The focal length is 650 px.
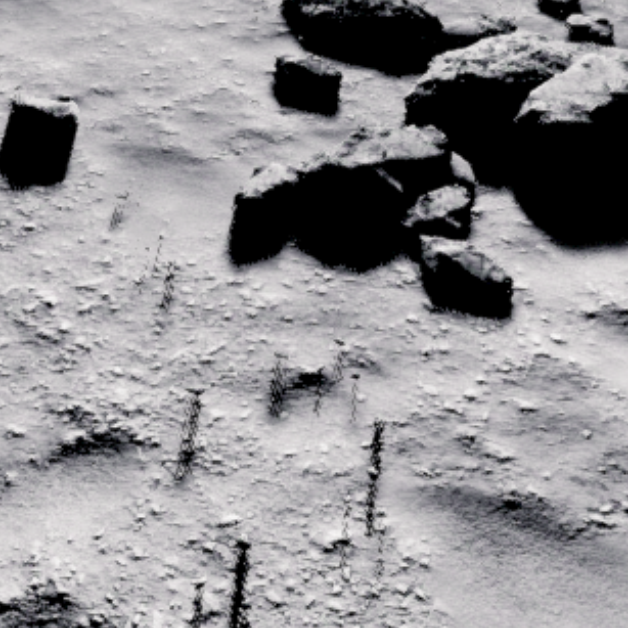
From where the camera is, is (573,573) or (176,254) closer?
(573,573)

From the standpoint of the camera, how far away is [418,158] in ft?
18.7

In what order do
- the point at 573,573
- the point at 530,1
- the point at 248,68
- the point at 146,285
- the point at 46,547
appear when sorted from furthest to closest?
the point at 530,1
the point at 248,68
the point at 146,285
the point at 573,573
the point at 46,547

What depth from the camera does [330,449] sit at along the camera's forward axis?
3849 millimetres

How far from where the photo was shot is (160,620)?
2.98 metres

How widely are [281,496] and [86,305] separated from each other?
6.58ft

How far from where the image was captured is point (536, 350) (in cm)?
461

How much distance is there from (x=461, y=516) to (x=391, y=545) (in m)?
0.44

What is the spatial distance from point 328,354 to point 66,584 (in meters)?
2.17

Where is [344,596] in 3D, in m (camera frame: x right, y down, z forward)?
(0.14, 1.43, 3.20)

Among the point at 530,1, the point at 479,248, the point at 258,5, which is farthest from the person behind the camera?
the point at 530,1

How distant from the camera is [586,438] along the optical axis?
412 cm

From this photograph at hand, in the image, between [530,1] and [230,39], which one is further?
[530,1]

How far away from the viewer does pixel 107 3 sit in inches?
320

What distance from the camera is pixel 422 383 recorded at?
4.30 metres

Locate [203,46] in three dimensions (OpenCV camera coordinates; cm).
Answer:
(-126, -288, 744)

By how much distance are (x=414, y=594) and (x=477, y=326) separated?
205cm

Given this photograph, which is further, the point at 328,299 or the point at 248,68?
the point at 248,68

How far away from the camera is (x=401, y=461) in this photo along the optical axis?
3844 millimetres

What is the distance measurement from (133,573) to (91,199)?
10.8ft

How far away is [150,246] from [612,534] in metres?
3.59

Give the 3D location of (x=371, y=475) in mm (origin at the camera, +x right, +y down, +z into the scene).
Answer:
(299, 908, 3605)

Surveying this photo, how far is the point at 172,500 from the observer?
3.47 metres
